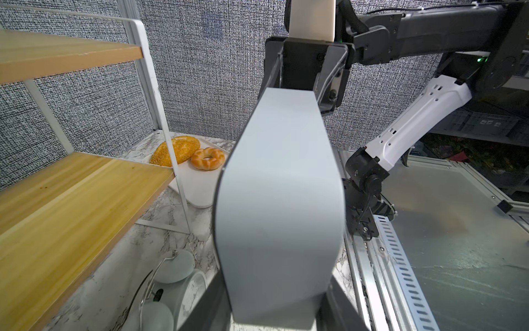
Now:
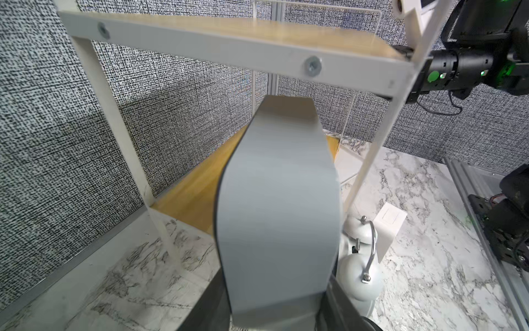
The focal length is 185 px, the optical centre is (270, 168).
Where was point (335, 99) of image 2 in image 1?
[223, 107]
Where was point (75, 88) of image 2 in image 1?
out of view
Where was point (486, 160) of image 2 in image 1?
[355, 144]
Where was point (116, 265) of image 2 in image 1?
out of view
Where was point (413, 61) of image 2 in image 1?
moved
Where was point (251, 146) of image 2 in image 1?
moved
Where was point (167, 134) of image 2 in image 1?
out of view
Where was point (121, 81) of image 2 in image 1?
out of view
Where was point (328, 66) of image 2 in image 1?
moved
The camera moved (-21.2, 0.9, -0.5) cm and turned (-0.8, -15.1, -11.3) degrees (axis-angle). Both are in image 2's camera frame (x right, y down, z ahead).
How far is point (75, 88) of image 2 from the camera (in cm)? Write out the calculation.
In image 1: out of view, so can't triangulate
Estimated depth ≈ 28.7 cm
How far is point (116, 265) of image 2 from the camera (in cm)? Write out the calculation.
In image 1: out of view, so can't triangulate
Estimated depth ≈ 31.4 cm
